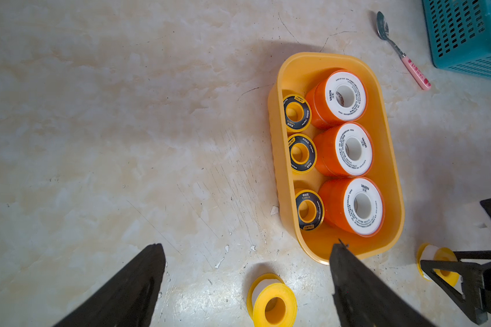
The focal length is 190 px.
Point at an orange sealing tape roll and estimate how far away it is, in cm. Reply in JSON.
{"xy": [350, 196], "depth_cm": 24.8}
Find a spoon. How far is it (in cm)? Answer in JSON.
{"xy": [420, 77], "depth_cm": 38.1}
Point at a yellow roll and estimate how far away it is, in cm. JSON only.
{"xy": [272, 306], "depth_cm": 24.1}
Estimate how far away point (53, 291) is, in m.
0.199
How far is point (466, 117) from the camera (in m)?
0.410
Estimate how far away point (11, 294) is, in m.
0.191
